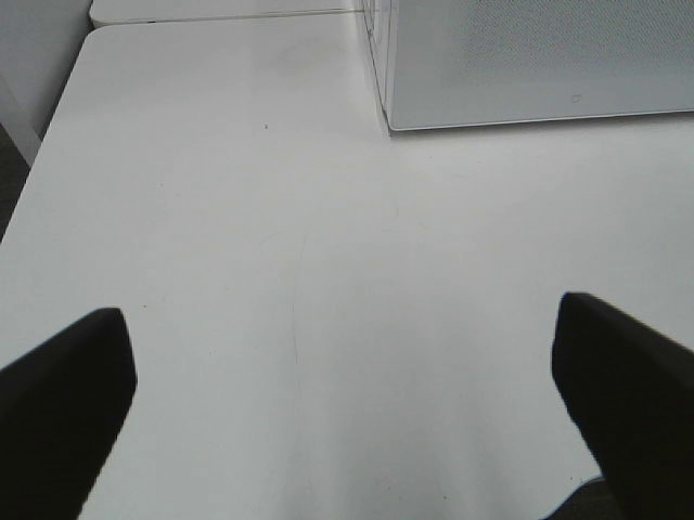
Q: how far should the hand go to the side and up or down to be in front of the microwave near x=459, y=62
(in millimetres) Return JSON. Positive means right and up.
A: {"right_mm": 106, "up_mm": 48}
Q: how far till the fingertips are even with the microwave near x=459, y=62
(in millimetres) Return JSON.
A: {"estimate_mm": 394}
